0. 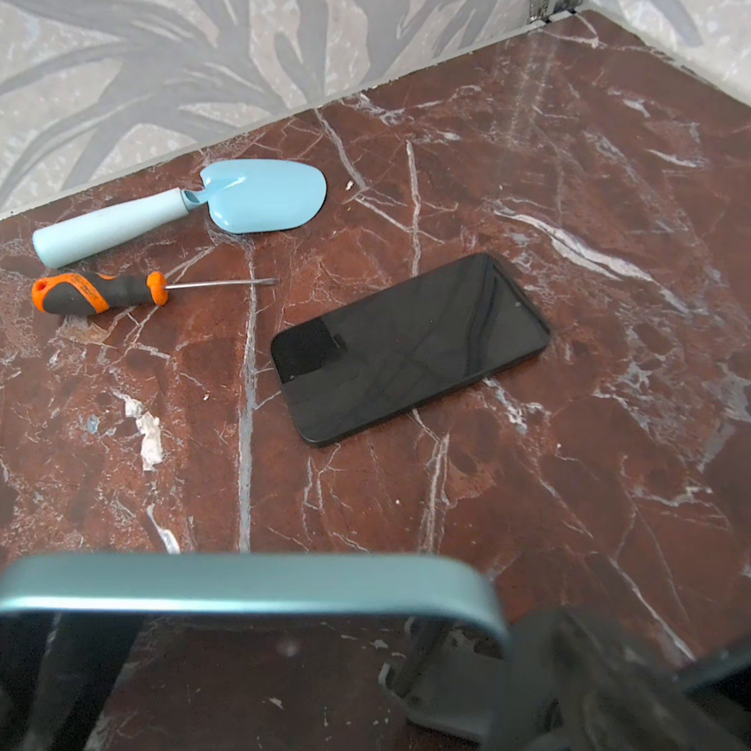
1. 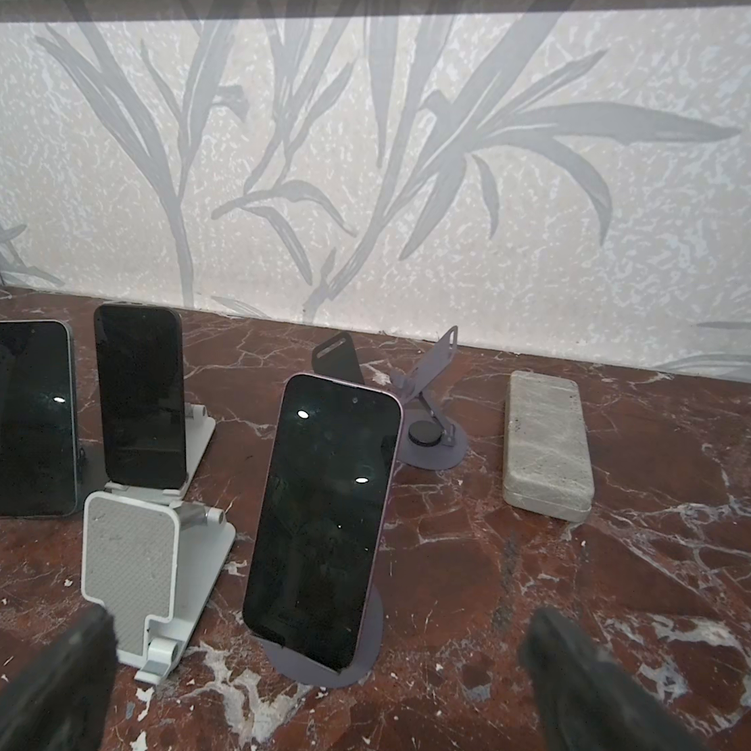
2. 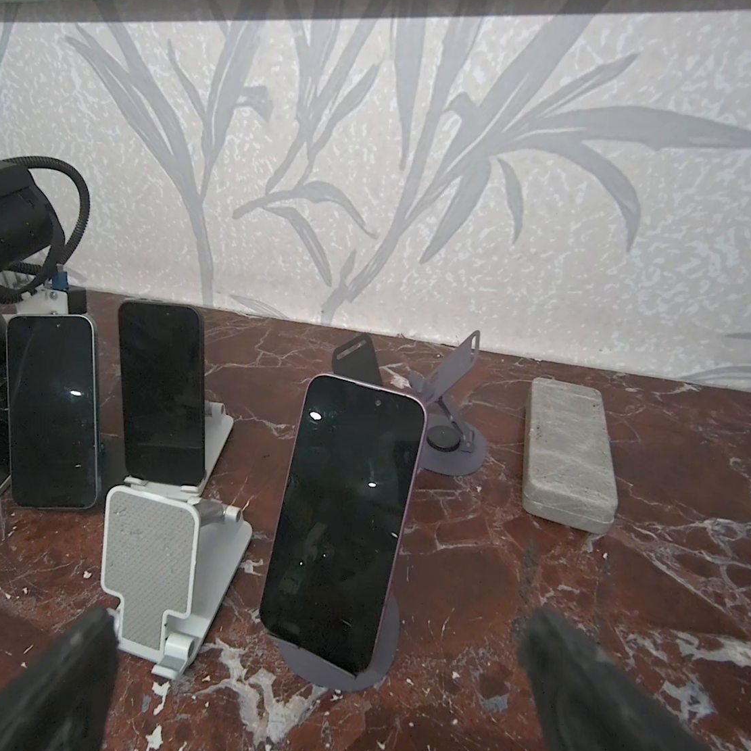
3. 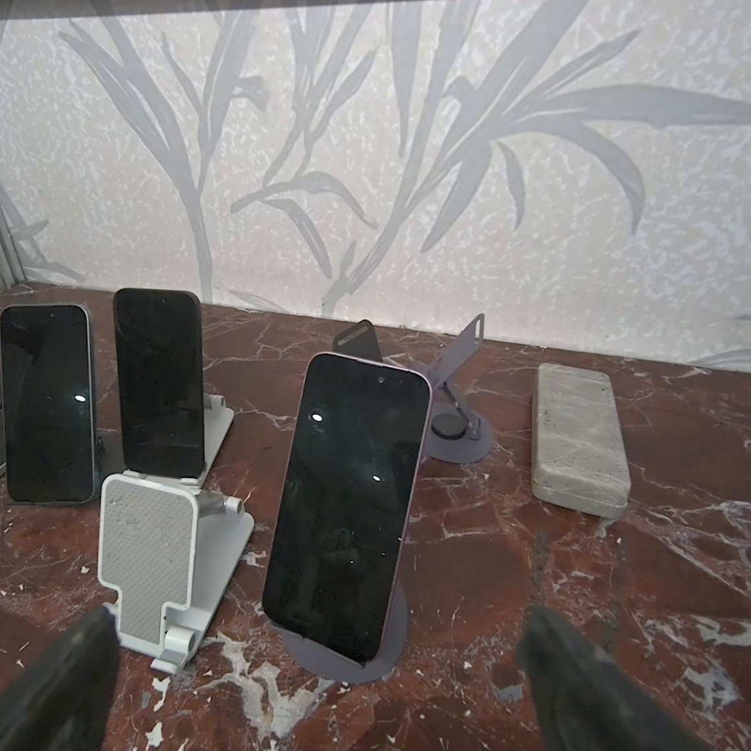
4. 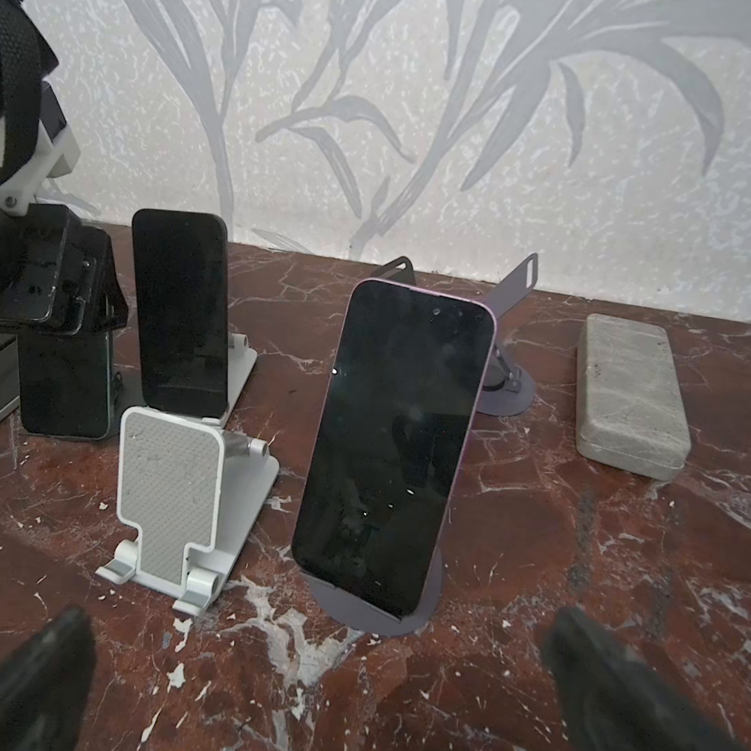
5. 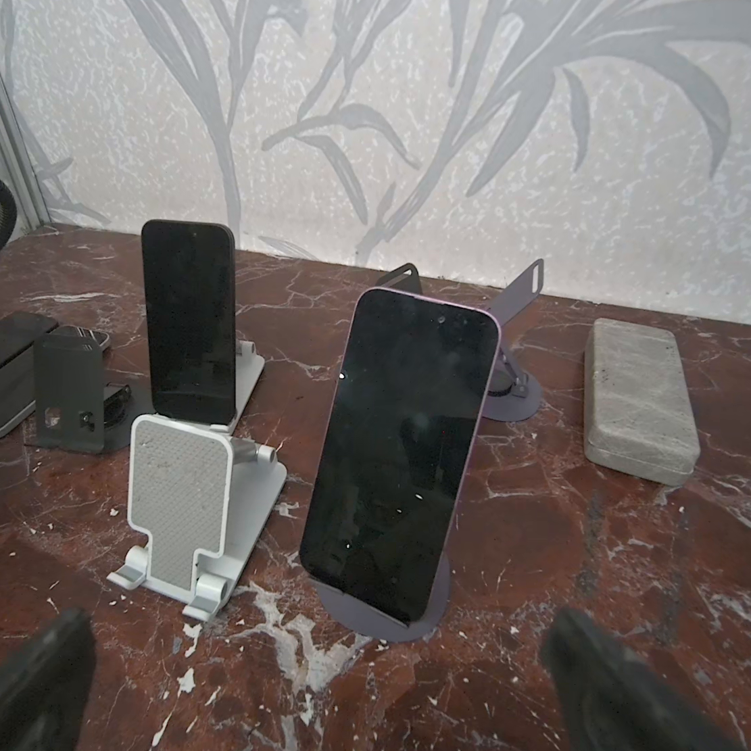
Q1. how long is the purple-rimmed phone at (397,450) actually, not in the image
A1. around 18.1 cm

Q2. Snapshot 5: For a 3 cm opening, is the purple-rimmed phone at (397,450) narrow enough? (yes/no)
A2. no

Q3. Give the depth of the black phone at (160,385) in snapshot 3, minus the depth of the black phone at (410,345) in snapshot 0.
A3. 11.7 cm

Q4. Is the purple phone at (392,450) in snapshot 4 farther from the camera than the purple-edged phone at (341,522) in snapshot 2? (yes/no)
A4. no

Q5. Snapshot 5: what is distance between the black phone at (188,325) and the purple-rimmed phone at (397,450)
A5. around 19.9 cm

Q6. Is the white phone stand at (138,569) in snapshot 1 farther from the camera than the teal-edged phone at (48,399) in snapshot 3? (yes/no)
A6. no

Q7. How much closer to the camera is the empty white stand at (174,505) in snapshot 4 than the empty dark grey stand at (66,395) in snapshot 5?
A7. 9.4 cm

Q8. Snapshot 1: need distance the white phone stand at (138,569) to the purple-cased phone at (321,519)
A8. around 11.8 cm

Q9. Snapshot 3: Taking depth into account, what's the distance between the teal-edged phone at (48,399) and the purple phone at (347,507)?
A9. around 25.8 cm

